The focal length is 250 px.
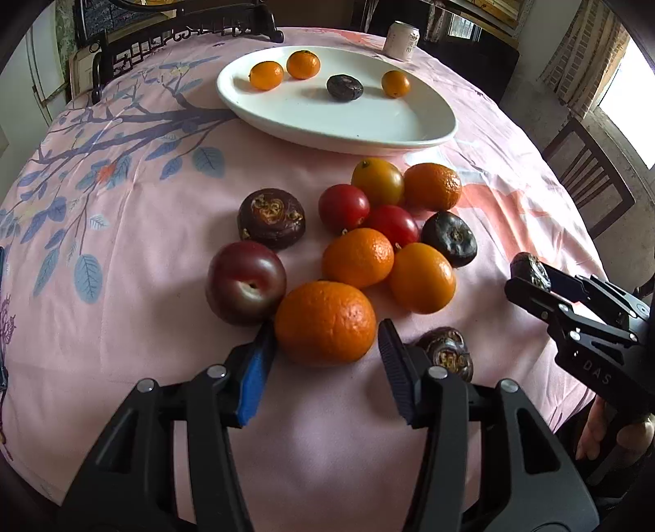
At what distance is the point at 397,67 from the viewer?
265mm

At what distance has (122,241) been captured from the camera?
0.129m

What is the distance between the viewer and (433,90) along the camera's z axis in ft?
0.806

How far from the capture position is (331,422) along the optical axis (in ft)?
0.344

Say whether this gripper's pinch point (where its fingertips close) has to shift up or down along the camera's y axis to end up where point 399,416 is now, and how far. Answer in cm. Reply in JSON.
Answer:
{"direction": "down", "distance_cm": 4.8}

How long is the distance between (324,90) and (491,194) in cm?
21.5

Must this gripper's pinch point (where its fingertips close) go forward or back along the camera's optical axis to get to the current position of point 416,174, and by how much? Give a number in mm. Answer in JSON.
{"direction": "forward", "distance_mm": 26}

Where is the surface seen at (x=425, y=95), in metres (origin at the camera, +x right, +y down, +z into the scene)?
(0.123, -0.206, 0.250)

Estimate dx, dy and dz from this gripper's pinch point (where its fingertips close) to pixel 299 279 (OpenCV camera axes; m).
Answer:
(-0.016, -0.024, 0.009)

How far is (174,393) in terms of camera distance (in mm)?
65

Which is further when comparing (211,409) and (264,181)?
(264,181)

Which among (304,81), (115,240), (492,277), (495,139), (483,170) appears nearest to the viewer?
(115,240)

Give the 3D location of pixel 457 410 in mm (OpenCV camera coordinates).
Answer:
(36, 42, 54)

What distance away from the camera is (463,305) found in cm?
14.9

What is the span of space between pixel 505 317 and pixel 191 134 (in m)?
0.304

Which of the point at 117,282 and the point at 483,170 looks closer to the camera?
the point at 117,282

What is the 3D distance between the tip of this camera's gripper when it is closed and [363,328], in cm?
3.7

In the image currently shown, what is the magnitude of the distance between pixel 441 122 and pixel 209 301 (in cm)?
26.7

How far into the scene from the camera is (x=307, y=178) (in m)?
0.177

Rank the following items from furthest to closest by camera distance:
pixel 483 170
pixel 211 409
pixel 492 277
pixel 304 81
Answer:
pixel 304 81
pixel 483 170
pixel 492 277
pixel 211 409

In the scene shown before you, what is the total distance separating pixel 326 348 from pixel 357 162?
6.02 inches

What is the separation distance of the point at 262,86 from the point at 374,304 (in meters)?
0.239

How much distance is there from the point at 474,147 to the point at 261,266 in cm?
28.9

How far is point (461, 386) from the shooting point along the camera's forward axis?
0.208ft

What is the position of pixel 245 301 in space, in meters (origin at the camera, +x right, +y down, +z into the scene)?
(-0.034, 0.017, 0.100)

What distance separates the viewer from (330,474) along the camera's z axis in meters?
0.089

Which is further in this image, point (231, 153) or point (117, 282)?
point (231, 153)
